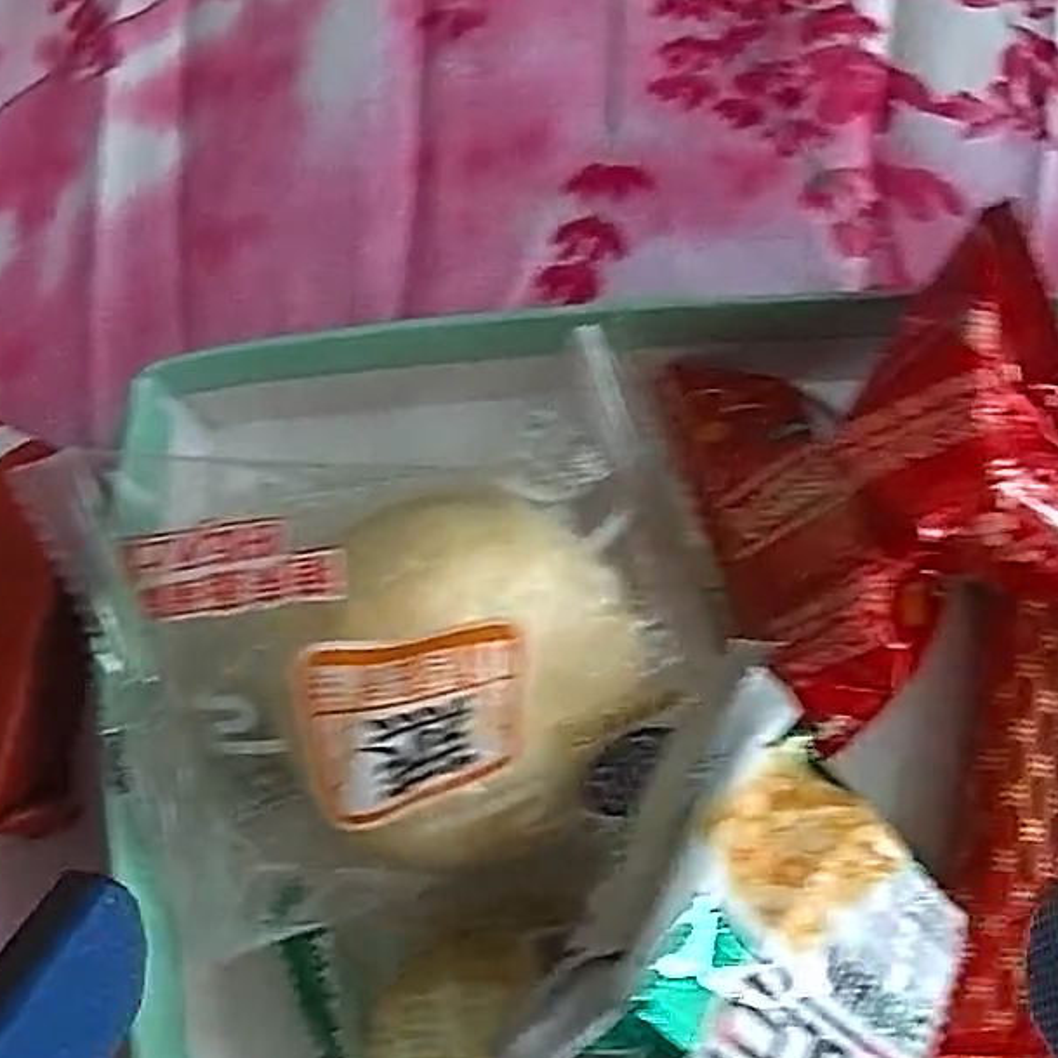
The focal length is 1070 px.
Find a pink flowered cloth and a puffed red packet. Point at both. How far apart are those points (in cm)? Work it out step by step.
Pink flowered cloth: pixel (621, 30), depth ≈ 21.3 cm
Puffed red packet: pixel (841, 610), depth ≈ 15.8 cm
Offset across the image ≈ 12.8 cm
Depth offset = 21.3 − 15.8 = 5.5 cm
Straight-line distance = √(offset across the image² + depth offset²) = √(12.8² + 5.5²) = 13.9 cm
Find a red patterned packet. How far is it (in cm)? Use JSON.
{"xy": [977, 454], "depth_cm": 14.3}
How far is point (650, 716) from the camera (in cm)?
16.1
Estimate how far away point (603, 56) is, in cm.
21.2
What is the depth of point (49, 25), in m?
0.22
